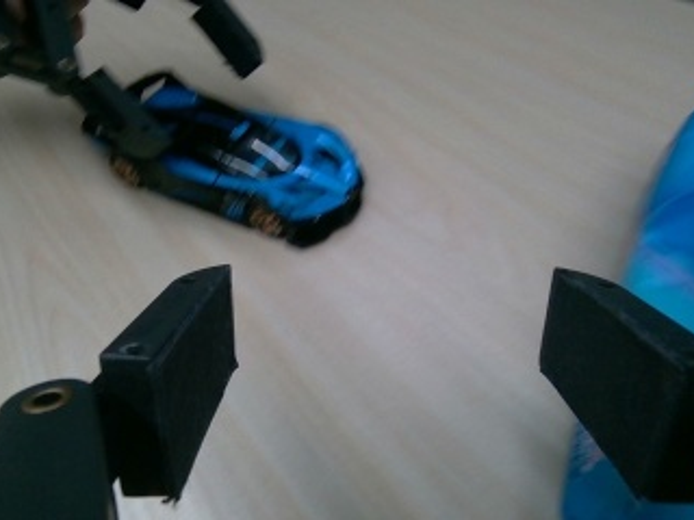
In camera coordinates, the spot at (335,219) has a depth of 23 centimetres.
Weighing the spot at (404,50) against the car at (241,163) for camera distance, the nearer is the car at (241,163).
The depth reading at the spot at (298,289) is 21 centimetres.
